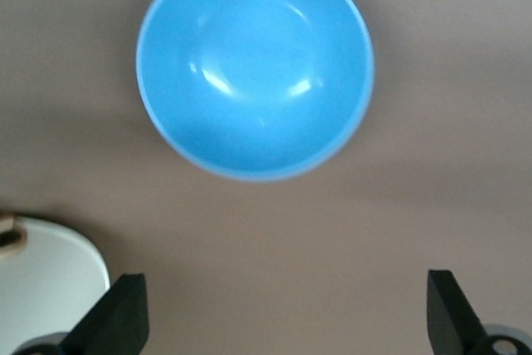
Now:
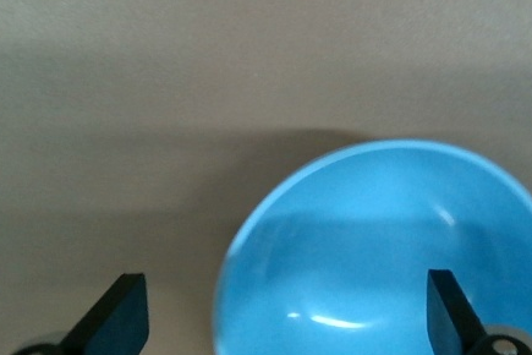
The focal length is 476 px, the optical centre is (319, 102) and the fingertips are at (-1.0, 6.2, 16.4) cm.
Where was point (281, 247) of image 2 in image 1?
[186, 22]
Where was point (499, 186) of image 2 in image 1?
out of view
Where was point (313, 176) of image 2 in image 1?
out of view
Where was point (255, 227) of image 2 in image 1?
[166, 0]
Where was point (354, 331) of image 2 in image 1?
[235, 94]
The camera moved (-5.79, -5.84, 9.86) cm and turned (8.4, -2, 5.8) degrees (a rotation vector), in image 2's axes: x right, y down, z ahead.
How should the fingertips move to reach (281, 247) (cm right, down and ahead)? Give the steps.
In image 1: (186, 22)
Lens distortion: small
With the camera's turn undone = (186, 22) rotated by (-8.4, 2, -5.8) degrees = (201, 105)
Disparity in y = 105 - 247 = -142 px
Pixels from centre = 105 - 102 = 3 px
Depth = (focal length * move down - pixels from centre * move ahead) / disparity = (476 * (-5.84) - 3 * 9.86) / (-142) = (-2779.84 - 29.58) / (-142) = -2809.42 / (-142) = 19.8 cm
Right of the camera = (x - centre x) * depth / focal length = (281 - 319) * 19.8 / 476 = -1.6 cm
Down from the camera = (y - centre y) * depth / focal length = (247 - 102) * 19.8 / 476 = 6.0 cm
From the fingertips = (right, down, depth) - fingertips = (-1.6, 6.0, 19.8) - (-1.0, 6.2, 16.4) = (-0.6, -0.2, 3.4) cm
Between the fingers? no
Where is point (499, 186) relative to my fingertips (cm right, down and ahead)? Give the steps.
In image 1: out of view, so can't triangulate
Depth by eye: about 17.9 cm
Right of the camera = (x - centre x) * depth / focal length = (499 - 319) * 17.9 / 476 = 6.8 cm
Down from the camera = (y - centre y) * depth / focal length = (186 - 102) * 17.9 / 476 = 3.2 cm
From the fingertips = (right, down, depth) - fingertips = (6.8, 3.2, 17.9) - (-1.0, 6.2, 16.4) = (7.8, -3.0, 1.5) cm
Between the fingers? no
